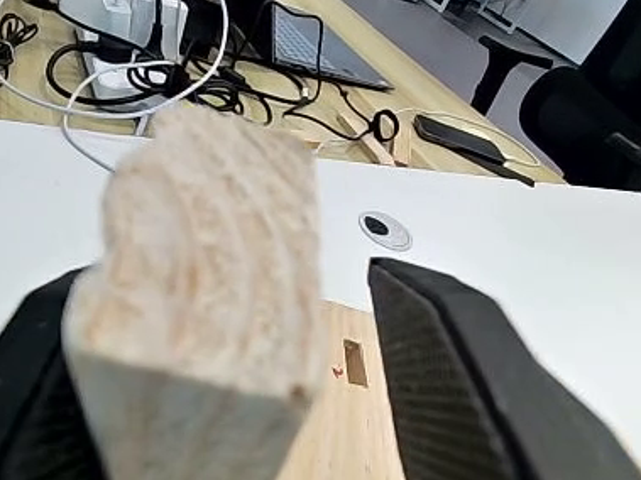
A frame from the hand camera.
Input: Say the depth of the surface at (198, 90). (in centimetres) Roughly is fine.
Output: 58 centimetres
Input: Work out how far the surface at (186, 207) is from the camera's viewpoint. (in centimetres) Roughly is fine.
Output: 6 centimetres
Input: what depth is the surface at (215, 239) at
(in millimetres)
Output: 61 millimetres
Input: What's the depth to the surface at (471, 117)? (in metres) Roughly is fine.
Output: 0.99 metres
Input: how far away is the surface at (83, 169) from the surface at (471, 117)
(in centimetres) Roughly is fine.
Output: 76 centimetres
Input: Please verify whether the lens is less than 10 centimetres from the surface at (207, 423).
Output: yes
